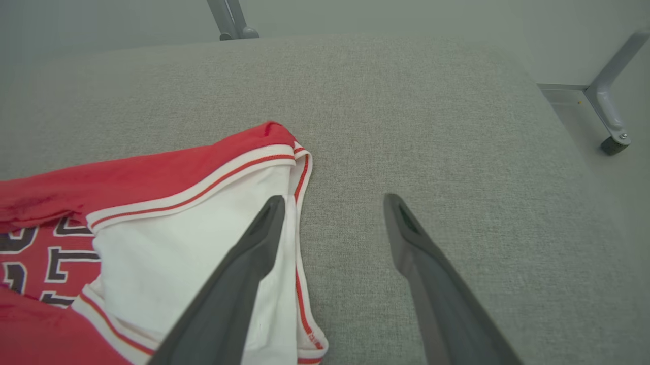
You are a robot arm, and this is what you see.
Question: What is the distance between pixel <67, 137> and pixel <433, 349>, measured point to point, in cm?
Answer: 37.3

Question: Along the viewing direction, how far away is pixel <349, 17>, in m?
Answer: 0.575

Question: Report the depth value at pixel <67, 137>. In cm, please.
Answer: 25.8

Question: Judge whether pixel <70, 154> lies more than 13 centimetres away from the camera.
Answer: yes

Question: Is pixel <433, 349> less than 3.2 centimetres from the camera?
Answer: no

